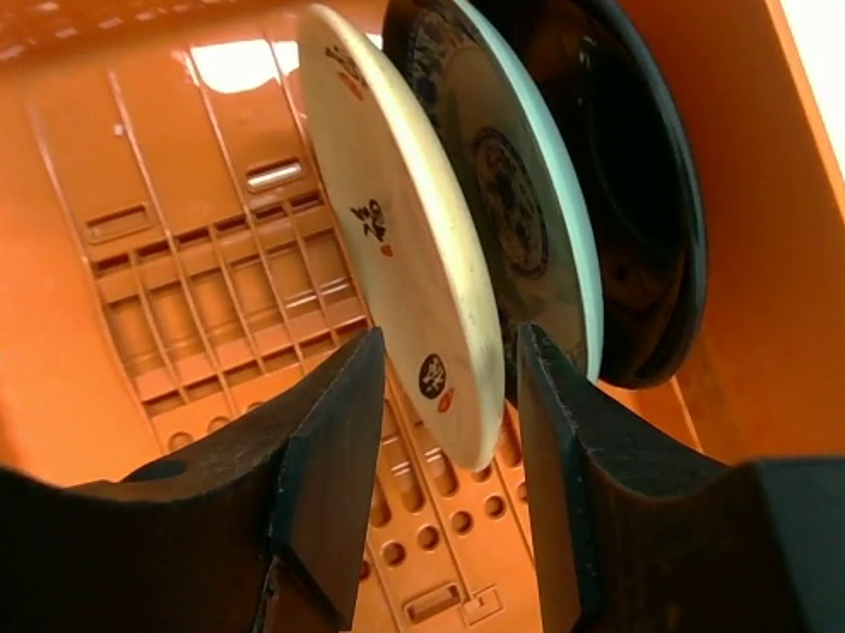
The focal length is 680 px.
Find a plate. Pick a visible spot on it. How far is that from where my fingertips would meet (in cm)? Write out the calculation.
Where the fingertips would meet: at (450, 342), depth ≈ 14.9 cm
Plate: at (392, 189), depth ≈ 17.3 cm
Forward = object depth - fingertip depth = 17.3 - 14.9 = 2.4 cm
Right of the fingertips ≈ -1.6 cm
Down from the fingertips ≈ -3.6 cm
Straight-line distance = √(forward² + right² + down²) = √(2.4² + (-1.6)² + (-3.6)²) = 4.6 cm
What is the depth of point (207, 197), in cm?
27.0
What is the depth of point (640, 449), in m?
0.08
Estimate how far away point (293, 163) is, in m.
0.28
